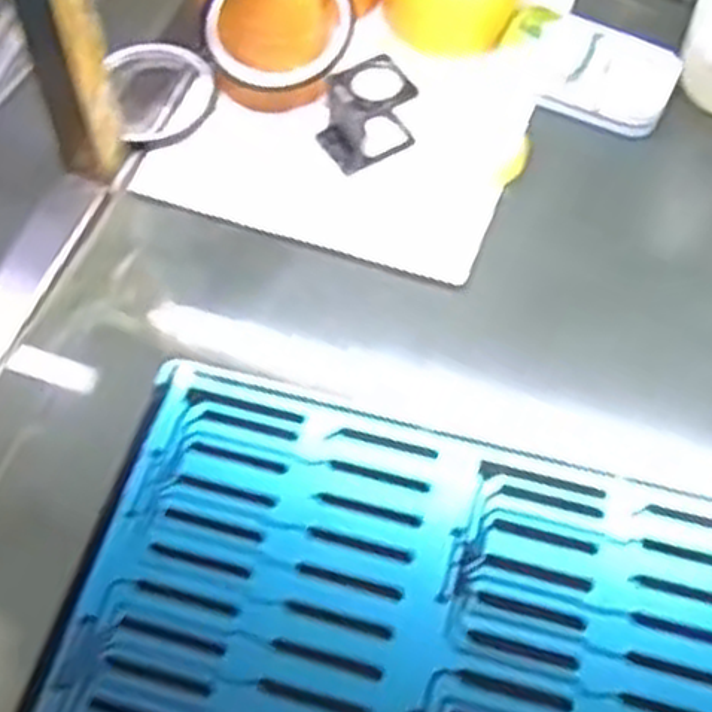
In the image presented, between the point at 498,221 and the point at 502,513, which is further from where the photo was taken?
the point at 498,221

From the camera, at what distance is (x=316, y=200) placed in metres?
0.669

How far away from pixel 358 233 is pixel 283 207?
5.1 centimetres

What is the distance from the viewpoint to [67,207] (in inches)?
26.21

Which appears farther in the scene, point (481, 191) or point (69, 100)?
point (481, 191)

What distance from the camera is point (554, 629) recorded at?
523 mm

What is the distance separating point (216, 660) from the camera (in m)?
0.515

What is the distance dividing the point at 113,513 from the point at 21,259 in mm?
180

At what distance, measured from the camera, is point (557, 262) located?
652 mm

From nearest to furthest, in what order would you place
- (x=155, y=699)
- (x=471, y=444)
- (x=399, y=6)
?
(x=155, y=699) → (x=471, y=444) → (x=399, y=6)

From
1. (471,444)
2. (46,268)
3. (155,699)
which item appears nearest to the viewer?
(155,699)

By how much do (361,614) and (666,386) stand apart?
214 mm

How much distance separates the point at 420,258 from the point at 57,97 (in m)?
0.228

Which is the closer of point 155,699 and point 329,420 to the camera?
point 155,699

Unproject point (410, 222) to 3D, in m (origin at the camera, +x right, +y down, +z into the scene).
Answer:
(0.033, -0.081, 0.657)

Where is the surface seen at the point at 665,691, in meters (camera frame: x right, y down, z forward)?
(0.143, 0.155, 0.510)

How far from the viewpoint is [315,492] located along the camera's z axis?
56.1cm

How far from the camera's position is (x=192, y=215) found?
0.668m

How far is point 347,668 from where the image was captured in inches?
20.26

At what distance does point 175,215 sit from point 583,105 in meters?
0.269

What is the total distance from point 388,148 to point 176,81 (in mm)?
151

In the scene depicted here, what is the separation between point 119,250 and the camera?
2.139ft

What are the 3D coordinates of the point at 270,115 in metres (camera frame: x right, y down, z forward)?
(-0.055, -0.156, 0.697)
